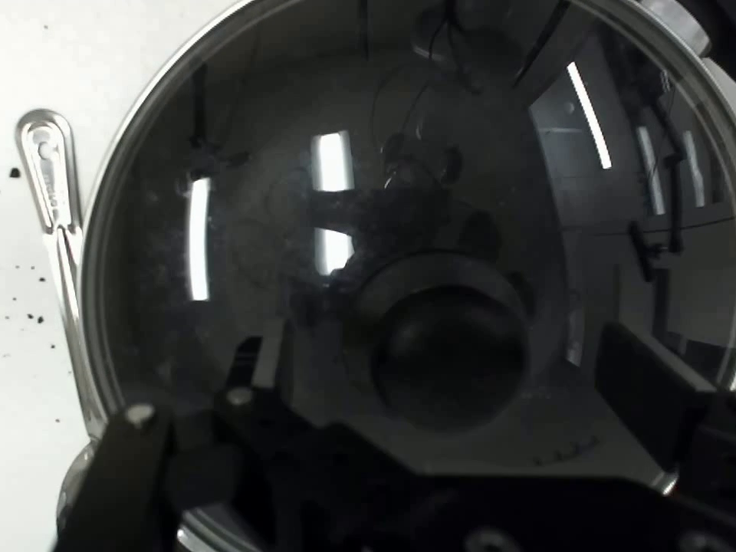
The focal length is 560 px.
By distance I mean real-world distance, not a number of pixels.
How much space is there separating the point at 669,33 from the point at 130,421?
193 millimetres

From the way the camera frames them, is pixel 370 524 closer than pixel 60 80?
Yes

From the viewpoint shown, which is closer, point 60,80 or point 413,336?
point 413,336

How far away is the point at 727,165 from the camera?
20.2cm

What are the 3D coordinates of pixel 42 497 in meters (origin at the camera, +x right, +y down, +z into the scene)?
(-0.202, 0.137, 0.338)

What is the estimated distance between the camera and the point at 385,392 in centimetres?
15.4

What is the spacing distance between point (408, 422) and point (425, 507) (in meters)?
0.08

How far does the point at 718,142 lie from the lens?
0.654 ft

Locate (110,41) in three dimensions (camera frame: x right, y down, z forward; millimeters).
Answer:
(-133, -121, 284)

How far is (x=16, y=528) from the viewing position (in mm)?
341

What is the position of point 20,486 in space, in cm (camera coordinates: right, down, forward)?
(-21.4, 13.0, 33.5)

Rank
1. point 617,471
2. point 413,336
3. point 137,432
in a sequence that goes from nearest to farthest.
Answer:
point 137,432, point 413,336, point 617,471

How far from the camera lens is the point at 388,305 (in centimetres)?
15.4

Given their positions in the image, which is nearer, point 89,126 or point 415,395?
point 415,395

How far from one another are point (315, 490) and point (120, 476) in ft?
0.10

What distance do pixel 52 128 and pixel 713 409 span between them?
0.31 meters

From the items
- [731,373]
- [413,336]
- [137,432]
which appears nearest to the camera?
[137,432]

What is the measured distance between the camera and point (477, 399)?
0.16m

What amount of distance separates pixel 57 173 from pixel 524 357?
0.26m

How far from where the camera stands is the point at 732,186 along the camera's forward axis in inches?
8.08

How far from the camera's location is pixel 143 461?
9.3 cm

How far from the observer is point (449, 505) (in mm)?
80

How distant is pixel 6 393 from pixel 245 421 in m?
0.29
